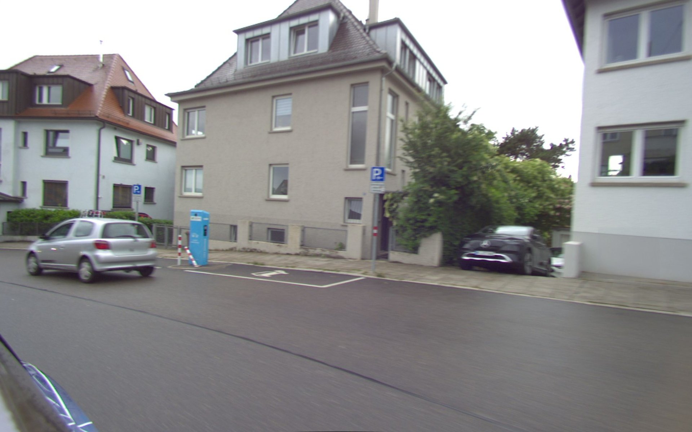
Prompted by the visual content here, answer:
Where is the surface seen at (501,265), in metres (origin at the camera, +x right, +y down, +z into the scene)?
(4.45, 1.36, 9.97)

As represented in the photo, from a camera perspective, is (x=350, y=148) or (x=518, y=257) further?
(x=350, y=148)

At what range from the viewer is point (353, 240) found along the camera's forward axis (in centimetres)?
1298

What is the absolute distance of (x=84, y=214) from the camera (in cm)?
1985

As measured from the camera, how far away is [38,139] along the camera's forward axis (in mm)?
21968

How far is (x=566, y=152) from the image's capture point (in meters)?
34.4

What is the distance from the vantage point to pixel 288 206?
1572cm

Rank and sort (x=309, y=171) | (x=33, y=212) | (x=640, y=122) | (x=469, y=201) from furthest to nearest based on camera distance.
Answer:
(x=33, y=212) > (x=309, y=171) > (x=469, y=201) > (x=640, y=122)

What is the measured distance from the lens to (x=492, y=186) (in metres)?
13.0

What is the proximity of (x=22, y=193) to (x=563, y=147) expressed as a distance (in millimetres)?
43337

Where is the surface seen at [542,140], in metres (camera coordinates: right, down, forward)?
(21.58, -7.68, 38.32)

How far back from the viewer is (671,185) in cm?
876

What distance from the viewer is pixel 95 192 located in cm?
2154

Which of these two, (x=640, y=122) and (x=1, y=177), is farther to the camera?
(x=1, y=177)

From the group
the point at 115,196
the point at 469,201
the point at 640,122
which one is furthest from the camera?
the point at 115,196

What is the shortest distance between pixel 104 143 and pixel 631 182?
25649mm

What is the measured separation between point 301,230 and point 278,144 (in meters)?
4.21

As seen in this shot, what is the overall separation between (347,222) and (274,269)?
411cm

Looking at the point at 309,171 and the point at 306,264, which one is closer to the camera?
the point at 306,264

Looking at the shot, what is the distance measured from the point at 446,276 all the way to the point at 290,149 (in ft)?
29.7

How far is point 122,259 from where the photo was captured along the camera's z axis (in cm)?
775

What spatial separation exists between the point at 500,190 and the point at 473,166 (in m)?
4.02

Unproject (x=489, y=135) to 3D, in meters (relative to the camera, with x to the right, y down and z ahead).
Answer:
(4.37, -2.26, 10.53)
